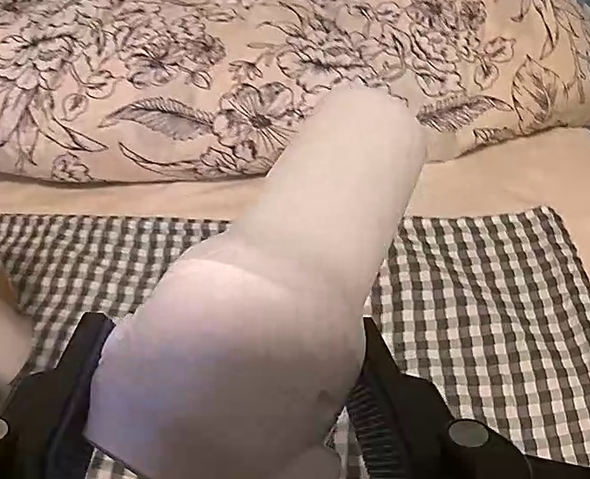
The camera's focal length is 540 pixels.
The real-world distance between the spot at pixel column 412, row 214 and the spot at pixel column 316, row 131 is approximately 0.467 m.
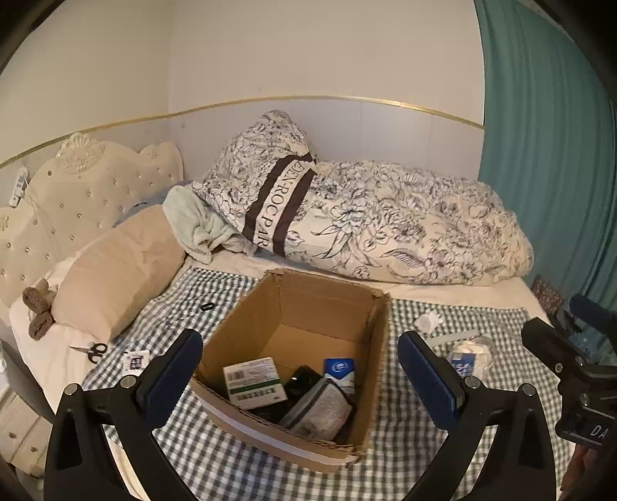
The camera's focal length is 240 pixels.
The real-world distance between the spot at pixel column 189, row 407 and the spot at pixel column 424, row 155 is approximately 1.435 m.
